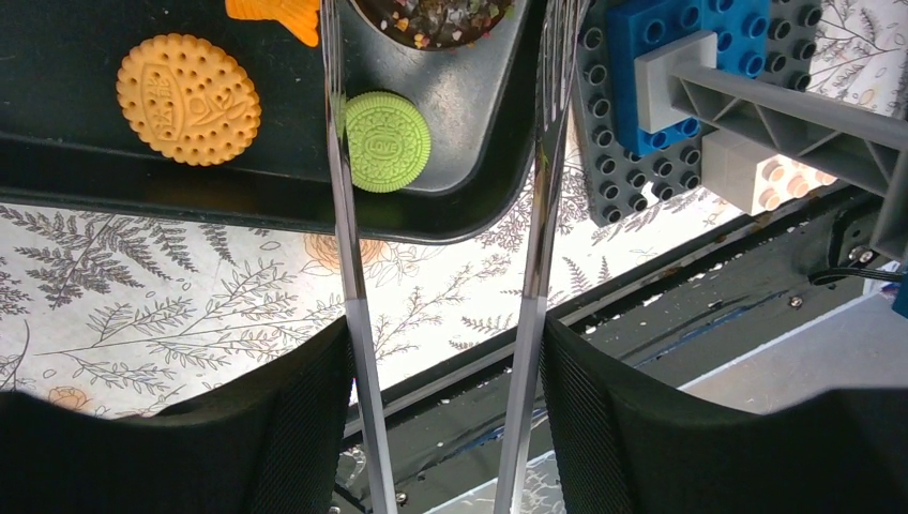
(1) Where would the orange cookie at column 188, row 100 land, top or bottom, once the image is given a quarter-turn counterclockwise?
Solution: Bottom
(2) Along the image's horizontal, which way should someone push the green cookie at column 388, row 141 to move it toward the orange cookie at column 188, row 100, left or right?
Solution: Left
